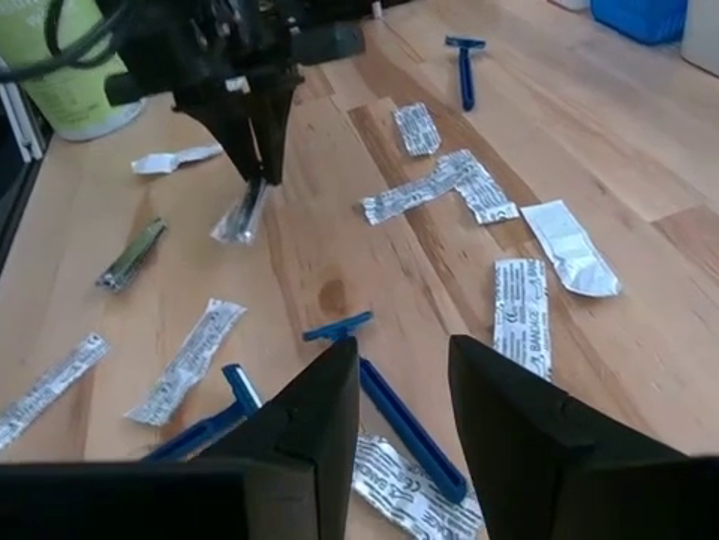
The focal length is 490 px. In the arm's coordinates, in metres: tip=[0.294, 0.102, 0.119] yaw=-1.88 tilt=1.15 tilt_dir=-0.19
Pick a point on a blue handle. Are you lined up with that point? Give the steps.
Blue handle: at (447, 477)
Spot straight below the gripper: (468, 531)
Gap right in the image ≈ -0.006 m
Gap up in the image ≈ 0.020 m
Image right, in the arm's axes = (cos(yaw), sin(yaw)) = (cos(-1.88), sin(-1.88)) = (-0.304, -0.953)
Image up, in the arm's axes = (-sin(yaw), cos(yaw)) = (0.953, -0.304)
Move = gap right × image right + gap up × image up = -0.006 × (-0.304, -0.953) + 0.020 × (0.953, -0.304) = (0.021, 0.000) m
Target = tip + move = (0.294, 0.102) + (0.021, 0.000) = (0.315, 0.102) m
Distance to move = √(0.021² + 0.000²) = 0.021 m
Lined up (within 0.02 m)? 0.021 ≥ 0.02, so no
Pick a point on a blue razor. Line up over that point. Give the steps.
Blue razor: at (213, 425)
Spot straight below the gripper: (468, 531)
Gap right in the image ≈ -0.123 m
Gap up in the image ≈ 0.054 m
Image right, in the arm's axes = (cos(yaw), sin(yaw)) = (cos(-1.88), sin(-1.88)) = (-0.304, -0.953)
Image up, in the arm's axes = (-sin(yaw), cos(yaw)) = (0.953, -0.304)
Move = gap right × image right + gap up × image up = -0.123 × (-0.304, -0.953) + 0.054 × (0.953, -0.304) = (0.089, 0.101) m
Target = tip + move = (0.294, 0.102) + (0.089, 0.101) = (0.383, 0.203) m
Distance to move = √(0.089² + 0.101²) = 0.135 m
Lined up already (within 0.02 m)? 0.135 ≥ 0.02, so no
